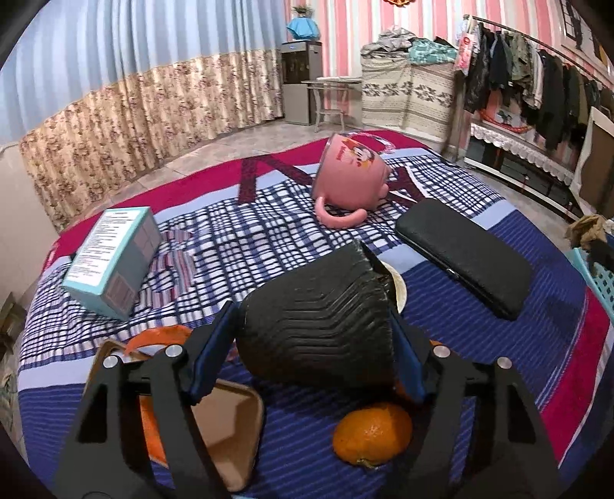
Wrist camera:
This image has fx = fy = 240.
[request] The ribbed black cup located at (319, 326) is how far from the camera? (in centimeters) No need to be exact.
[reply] 9 cm
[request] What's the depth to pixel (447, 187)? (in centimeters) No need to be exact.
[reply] 28 cm
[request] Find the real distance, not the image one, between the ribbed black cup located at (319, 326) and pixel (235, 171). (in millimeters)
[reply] 274 mm
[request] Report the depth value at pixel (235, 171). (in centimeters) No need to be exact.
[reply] 30 cm
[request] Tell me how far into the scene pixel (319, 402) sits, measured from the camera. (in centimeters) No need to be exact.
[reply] 12 cm
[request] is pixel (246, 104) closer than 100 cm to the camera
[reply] nope
